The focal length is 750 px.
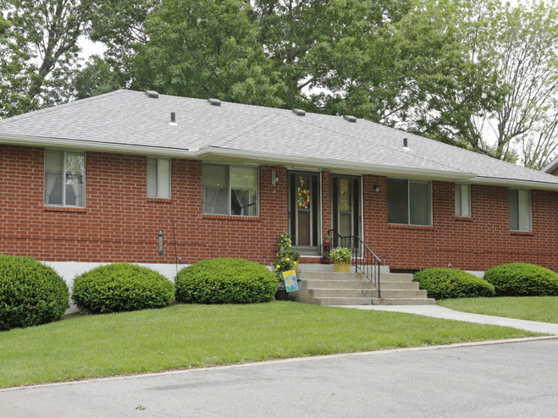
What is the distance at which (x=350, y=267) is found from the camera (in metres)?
19.6

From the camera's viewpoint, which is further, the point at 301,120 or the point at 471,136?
the point at 471,136

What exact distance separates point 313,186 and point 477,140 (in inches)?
823

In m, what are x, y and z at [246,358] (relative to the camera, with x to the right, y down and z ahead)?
(-0.45, 2.10, 10.47)

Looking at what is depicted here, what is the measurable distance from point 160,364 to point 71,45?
2837cm

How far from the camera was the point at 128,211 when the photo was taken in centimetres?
1762

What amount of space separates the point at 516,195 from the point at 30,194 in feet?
47.6

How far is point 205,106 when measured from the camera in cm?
2267

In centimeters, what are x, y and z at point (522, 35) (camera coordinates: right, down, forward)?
(1207, -864, 3773)

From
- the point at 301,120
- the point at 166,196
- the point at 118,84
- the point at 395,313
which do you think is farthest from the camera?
the point at 118,84

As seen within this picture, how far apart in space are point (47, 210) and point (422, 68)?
23756 millimetres

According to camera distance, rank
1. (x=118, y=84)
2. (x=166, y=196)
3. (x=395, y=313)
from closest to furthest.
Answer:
(x=395, y=313) → (x=166, y=196) → (x=118, y=84)

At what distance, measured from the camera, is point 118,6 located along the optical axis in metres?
34.9

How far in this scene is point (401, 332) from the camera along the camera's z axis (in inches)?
504

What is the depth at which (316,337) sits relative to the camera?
12.1 m

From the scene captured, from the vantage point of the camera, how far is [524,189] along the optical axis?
23.5m

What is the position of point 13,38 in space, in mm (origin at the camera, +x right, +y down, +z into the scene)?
(-10913, -6999, 30547)

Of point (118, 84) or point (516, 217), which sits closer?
point (516, 217)

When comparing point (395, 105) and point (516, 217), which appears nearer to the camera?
point (516, 217)

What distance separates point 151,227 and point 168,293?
7.06ft

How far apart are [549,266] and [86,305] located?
584 inches

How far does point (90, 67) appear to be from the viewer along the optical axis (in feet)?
113

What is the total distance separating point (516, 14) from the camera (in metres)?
37.5
